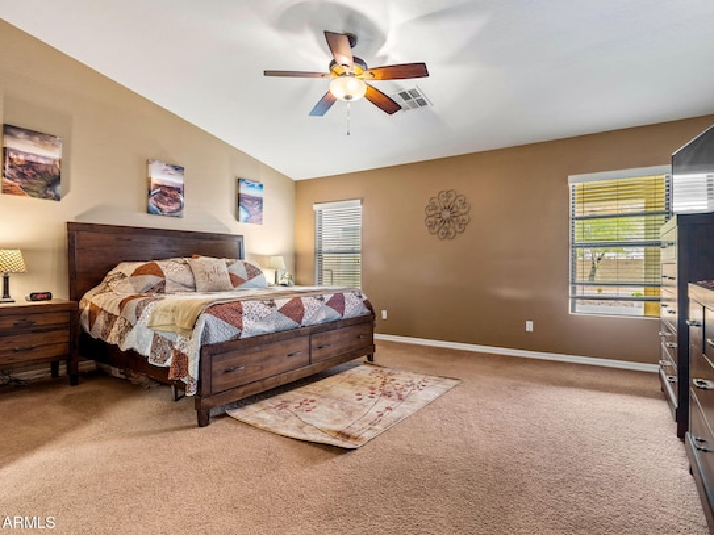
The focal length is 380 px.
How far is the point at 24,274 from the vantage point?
12.1 feet

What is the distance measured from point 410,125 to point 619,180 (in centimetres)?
233

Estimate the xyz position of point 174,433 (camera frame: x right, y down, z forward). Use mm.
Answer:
(-1167, 1066, 2514)

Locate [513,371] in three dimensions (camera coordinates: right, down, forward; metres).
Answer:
(1.60, 1.06, 3.75)

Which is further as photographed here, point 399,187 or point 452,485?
point 399,187

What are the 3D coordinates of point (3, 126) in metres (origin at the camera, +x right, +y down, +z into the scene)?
(-3.08, -1.23, 3.52)

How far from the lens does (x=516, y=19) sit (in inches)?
97.1

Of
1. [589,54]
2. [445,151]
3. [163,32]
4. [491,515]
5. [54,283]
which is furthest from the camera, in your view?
[445,151]

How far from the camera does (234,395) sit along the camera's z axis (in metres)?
2.77

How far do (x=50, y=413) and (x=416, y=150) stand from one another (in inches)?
172

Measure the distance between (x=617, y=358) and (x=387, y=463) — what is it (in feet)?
10.2

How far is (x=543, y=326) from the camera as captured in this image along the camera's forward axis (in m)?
4.20

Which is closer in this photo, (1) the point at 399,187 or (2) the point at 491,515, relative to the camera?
(2) the point at 491,515

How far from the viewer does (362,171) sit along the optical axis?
5.65m

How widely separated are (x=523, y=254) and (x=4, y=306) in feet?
16.0

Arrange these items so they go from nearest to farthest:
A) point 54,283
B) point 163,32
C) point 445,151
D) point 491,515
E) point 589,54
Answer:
point 491,515
point 589,54
point 163,32
point 54,283
point 445,151

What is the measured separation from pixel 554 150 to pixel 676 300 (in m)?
2.43

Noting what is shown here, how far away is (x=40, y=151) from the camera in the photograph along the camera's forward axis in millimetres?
3721

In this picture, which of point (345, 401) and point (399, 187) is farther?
point (399, 187)

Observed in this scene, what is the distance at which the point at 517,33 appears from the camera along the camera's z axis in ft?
8.50

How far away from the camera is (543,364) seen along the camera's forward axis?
3.96 metres

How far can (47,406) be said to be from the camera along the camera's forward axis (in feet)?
9.95

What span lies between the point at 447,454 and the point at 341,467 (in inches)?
24.1
